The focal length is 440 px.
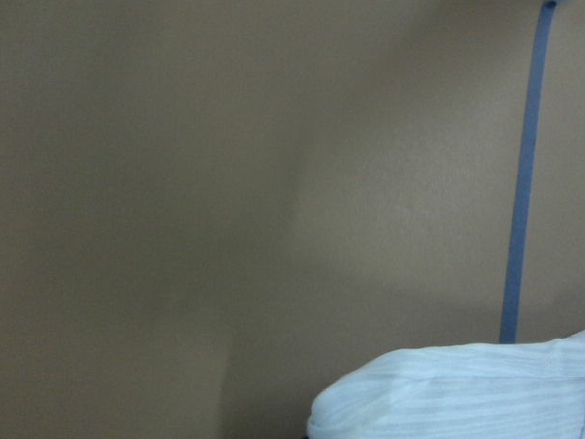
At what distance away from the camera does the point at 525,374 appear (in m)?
0.229

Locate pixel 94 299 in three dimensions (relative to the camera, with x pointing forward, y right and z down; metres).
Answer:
(0.207, -0.092, 0.037)

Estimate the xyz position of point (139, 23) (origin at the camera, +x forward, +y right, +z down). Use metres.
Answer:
(0.245, -0.084, -0.108)

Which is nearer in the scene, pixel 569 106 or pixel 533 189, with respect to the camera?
pixel 533 189

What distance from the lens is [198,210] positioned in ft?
0.742

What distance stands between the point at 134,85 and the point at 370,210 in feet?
0.470

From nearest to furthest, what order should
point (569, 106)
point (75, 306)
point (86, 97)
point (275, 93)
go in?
point (75, 306) → point (86, 97) → point (275, 93) → point (569, 106)

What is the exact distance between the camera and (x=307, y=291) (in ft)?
0.745

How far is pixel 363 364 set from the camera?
0.223 m

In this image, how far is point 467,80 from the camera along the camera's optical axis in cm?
27.9

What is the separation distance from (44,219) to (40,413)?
87mm

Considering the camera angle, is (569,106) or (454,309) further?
(569,106)

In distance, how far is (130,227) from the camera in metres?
0.217

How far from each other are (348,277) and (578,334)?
0.446ft

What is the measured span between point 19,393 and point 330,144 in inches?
7.57

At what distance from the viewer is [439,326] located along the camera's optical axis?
9.28 inches

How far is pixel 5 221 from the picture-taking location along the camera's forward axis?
8.15 inches

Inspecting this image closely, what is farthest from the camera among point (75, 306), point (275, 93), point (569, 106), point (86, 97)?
point (569, 106)

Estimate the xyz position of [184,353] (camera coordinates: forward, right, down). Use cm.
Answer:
(20.8, -5.1, 6.3)

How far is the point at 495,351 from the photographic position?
8.94 inches

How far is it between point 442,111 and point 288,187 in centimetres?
10.9

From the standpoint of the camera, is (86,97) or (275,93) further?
(275,93)

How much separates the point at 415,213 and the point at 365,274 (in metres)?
0.047
